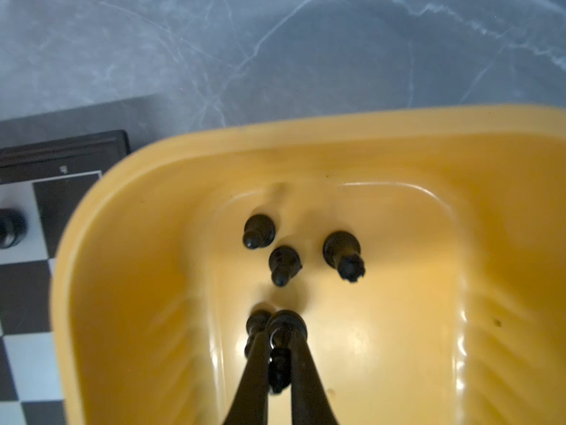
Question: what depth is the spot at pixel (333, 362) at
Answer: 13.1 cm.

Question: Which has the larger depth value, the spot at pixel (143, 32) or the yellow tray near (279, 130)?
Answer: The spot at pixel (143, 32).

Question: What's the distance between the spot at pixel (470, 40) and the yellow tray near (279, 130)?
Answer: 11.3 cm.

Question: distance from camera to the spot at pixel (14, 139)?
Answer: 13.2 cm.

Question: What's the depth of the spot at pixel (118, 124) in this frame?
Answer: 12.6 cm.

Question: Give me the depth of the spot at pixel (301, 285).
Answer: 12.6 cm.

